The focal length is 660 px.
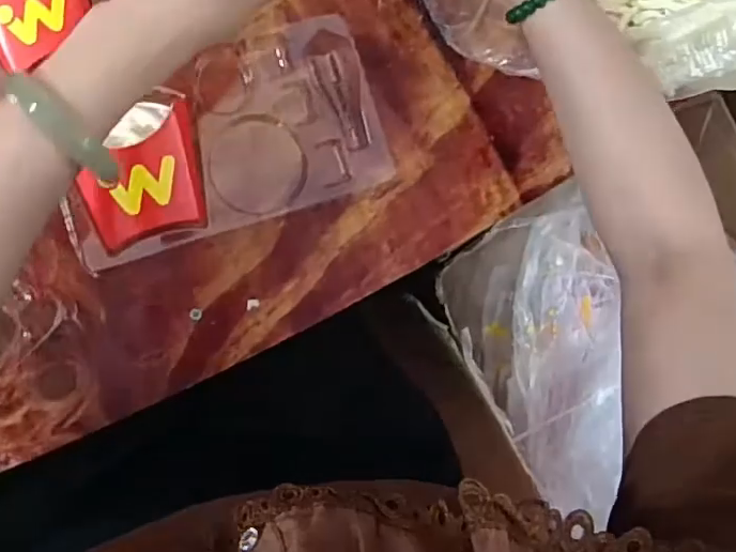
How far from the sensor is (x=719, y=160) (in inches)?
29.46

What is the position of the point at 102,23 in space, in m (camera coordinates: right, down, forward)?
(-0.116, -0.111, 0.258)

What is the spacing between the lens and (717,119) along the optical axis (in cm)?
72.5

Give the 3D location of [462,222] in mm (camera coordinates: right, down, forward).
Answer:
(63, -34, 434)

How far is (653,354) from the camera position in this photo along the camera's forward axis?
317 mm

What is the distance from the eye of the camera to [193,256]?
0.392 meters

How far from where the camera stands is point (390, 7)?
41.6 cm

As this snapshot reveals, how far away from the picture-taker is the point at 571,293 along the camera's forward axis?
28.65 inches

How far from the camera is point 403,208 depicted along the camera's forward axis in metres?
0.426

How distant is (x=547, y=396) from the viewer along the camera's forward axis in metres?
0.733

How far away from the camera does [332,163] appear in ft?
1.299
